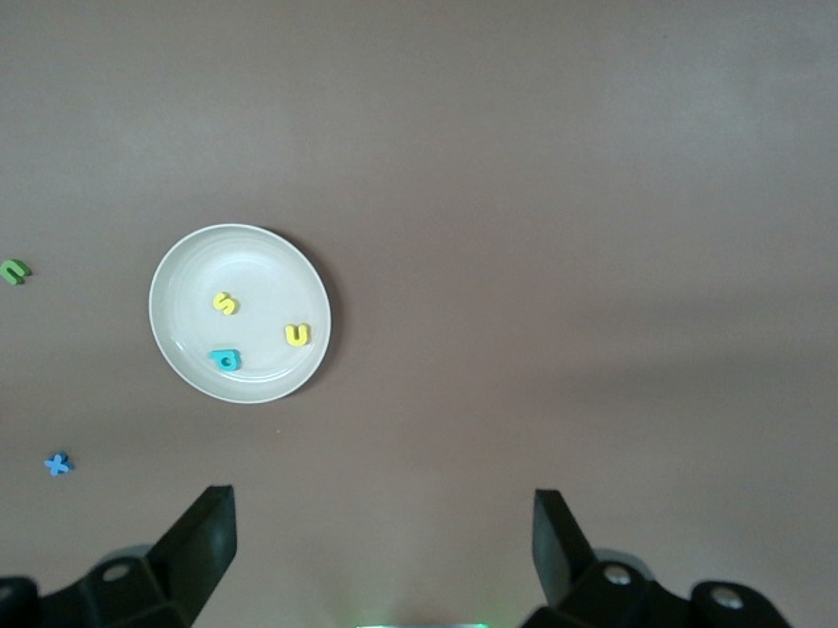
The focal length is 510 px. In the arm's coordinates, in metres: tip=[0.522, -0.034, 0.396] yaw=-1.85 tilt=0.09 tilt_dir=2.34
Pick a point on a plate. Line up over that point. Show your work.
Plate: pixel (240, 314)
Spot straight below the gripper: (426, 299)
Gap right in the picture ≈ -0.206 m
Gap up in the picture ≈ -0.017 m
Picture right, in the arm's axes = (cos(yaw), sin(yaw)) = (cos(-1.85), sin(-1.85)) = (-0.276, -0.961)
Picture up, in the arm's axes = (-sin(yaw), cos(yaw)) = (0.961, -0.276)
Move = gap right × picture right + gap up × picture up = -0.206 × (-0.276, -0.961) + (-0.017) × (0.961, -0.276) = (0.041, 0.203) m
New position = tip + move = (0.522, -0.034) + (0.041, 0.203) = (0.563, 0.169) m
Distance to move = √(0.041² + 0.203²) = 0.207 m
Already lined up (within 0.02 m)? 0.207 ≥ 0.02, so no
